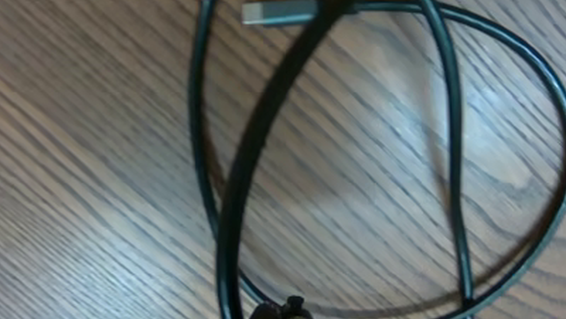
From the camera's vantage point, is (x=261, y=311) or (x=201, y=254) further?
(x=201, y=254)

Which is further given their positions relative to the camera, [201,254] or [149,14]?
[201,254]

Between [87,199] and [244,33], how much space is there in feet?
0.33

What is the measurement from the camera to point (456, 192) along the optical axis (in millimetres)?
188

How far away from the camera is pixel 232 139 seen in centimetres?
19.2

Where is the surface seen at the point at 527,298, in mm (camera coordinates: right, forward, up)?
(108, 200, -61)

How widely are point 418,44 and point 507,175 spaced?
0.07 m

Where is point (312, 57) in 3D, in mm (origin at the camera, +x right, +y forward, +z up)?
(11, 179, 40)

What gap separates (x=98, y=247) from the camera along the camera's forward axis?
210 millimetres

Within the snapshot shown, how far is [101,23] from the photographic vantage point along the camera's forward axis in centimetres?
18.3

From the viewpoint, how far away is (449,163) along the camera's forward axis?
186 millimetres

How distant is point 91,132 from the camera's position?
0.643 ft

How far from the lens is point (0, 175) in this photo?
8.06 inches

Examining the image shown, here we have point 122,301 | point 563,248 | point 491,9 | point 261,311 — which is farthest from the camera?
point 122,301

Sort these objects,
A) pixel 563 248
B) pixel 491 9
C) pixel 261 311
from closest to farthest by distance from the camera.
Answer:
pixel 261 311 < pixel 491 9 < pixel 563 248

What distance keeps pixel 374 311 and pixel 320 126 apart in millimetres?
89

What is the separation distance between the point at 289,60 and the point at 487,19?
0.07 metres

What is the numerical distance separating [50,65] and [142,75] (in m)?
0.04

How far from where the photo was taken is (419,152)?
0.19 metres

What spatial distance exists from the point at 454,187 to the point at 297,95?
0.244ft

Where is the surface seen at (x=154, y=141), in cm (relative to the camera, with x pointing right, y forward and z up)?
(-5.4, 19.4, 0.8)

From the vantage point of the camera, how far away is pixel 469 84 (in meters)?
0.18

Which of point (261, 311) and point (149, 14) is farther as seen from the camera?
point (149, 14)
